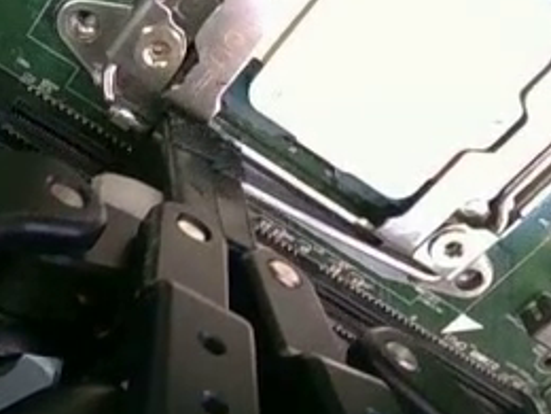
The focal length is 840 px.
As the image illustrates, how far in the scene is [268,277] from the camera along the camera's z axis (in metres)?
0.129

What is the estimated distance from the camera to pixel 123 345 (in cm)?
9.9

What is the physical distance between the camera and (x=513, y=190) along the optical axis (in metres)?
0.169

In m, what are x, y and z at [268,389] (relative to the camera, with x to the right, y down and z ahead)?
(-0.001, 0.024, 0.111)

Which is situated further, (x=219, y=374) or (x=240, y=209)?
(x=240, y=209)

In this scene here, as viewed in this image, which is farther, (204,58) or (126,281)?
(204,58)

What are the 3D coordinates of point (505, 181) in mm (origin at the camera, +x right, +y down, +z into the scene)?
(42, -5, 167)

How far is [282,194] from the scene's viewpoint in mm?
166

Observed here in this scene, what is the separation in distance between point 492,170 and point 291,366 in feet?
0.238

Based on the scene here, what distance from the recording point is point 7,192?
10.5cm

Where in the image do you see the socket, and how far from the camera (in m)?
(181, 1), 0.141 m

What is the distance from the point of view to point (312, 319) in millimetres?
125

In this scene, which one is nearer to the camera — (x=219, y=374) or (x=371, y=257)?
(x=219, y=374)

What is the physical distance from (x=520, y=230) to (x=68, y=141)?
9.2 centimetres

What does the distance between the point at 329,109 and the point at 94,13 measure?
4.5cm

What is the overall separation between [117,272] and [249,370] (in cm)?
2.8

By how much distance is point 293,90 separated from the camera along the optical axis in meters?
0.149

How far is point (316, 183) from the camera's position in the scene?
0.548ft
